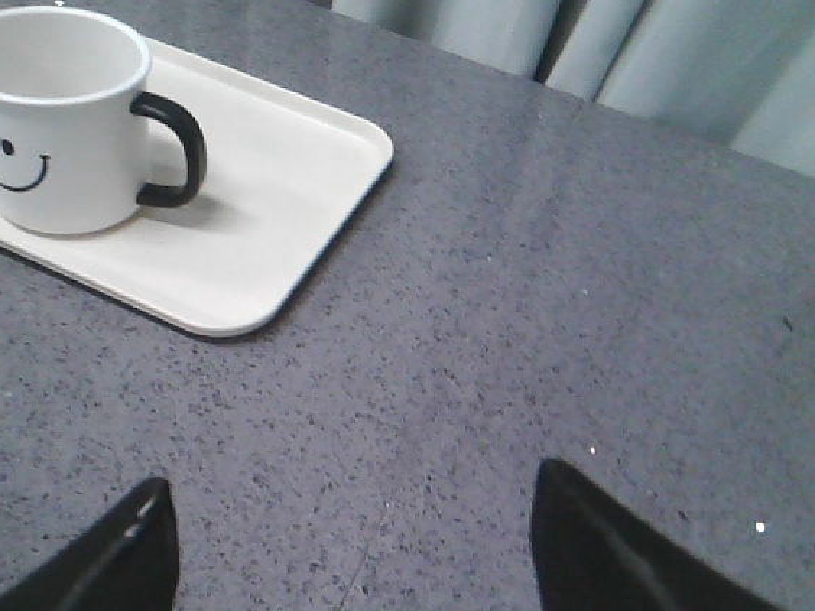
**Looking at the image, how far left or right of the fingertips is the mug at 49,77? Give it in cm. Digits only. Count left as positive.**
+17.3

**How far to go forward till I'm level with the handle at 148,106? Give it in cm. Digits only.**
27.0

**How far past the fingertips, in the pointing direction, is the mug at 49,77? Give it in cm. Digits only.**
32.8

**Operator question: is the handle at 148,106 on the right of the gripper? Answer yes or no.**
no

